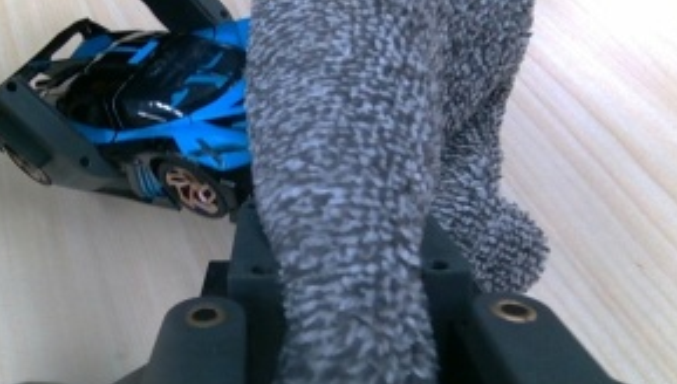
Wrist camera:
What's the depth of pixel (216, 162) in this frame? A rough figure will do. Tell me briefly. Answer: 5 inches, roughly.
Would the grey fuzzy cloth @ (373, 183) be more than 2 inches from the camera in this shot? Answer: yes
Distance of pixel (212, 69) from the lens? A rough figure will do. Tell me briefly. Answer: Roughly 6 inches from the viewpoint.
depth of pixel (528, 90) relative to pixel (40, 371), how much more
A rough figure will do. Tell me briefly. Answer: Something like 3 inches.
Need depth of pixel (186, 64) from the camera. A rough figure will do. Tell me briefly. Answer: The camera is 6 inches from pixel (186, 64).
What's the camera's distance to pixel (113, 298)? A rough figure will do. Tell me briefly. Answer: About 7 inches from the camera.
